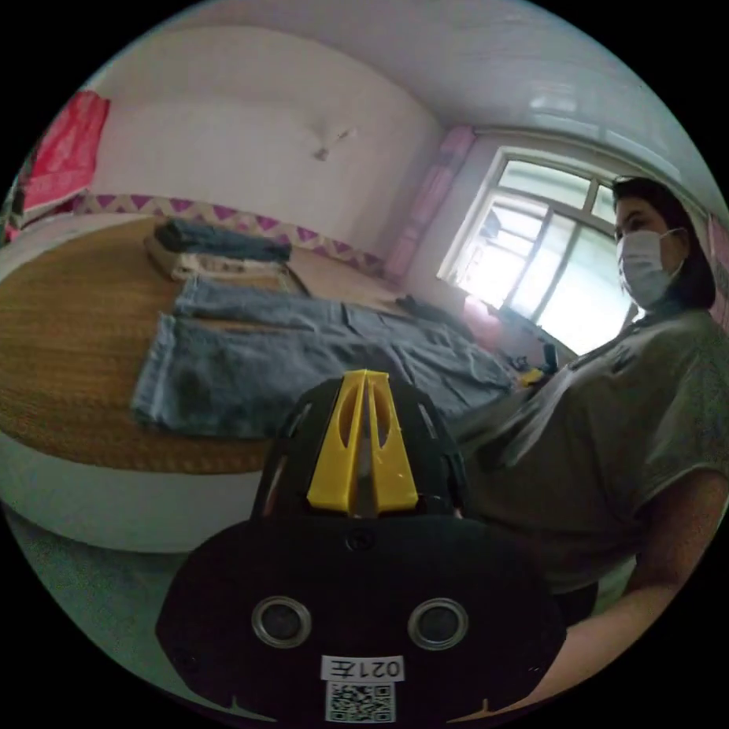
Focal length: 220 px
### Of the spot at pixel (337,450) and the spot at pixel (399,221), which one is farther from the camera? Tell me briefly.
The spot at pixel (399,221).

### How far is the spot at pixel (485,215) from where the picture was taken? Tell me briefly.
Looks like 1.63 meters.

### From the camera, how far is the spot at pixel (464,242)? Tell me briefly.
Close to 1.81 meters.

